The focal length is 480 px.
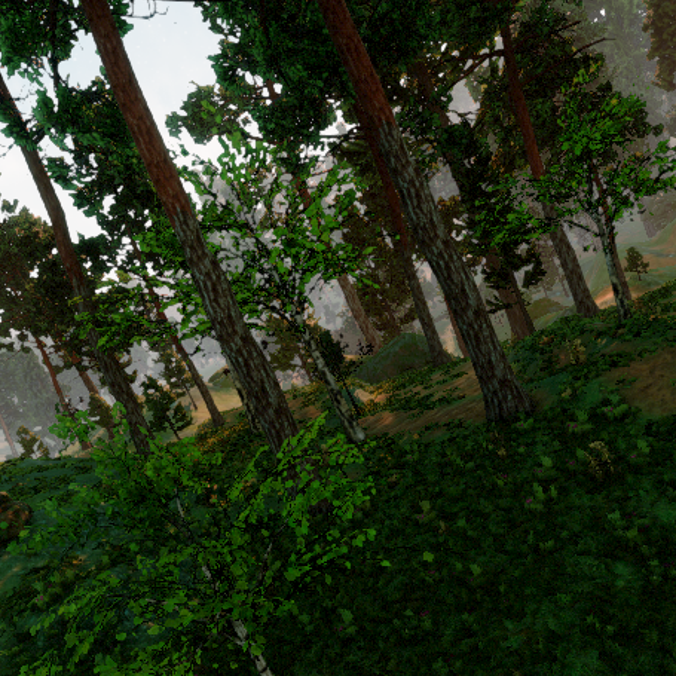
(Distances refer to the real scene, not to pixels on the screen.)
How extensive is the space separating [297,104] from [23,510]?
20106mm

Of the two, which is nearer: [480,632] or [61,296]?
[480,632]

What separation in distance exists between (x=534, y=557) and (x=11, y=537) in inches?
515

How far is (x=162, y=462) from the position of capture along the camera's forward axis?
619 cm

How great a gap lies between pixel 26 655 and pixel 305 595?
5.95m

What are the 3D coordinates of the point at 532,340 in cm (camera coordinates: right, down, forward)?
(799, 23, 2024)

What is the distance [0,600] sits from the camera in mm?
10373

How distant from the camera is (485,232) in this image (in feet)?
115

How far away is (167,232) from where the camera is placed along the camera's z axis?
56.0 ft

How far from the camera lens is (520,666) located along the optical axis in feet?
21.0

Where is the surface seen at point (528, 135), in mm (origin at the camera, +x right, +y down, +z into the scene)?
(11914, -12594, 31913)

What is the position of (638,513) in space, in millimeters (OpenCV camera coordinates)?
(5159, 3069, 8331)

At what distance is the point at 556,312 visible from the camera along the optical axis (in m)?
59.9

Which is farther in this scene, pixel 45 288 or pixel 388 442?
pixel 45 288

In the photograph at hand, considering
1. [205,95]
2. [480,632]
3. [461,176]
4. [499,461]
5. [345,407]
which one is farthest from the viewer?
[205,95]

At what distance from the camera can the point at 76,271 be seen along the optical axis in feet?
72.8

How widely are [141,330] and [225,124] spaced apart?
31.9 meters

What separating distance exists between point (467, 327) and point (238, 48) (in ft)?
67.3

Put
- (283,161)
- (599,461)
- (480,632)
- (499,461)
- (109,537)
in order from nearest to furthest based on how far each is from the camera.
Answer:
(480,632) → (599,461) → (499,461) → (109,537) → (283,161)

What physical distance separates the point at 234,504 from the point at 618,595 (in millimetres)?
10908

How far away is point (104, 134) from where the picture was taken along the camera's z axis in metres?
16.0

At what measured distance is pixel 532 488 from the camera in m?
10.4

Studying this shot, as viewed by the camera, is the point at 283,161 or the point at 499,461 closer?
the point at 499,461
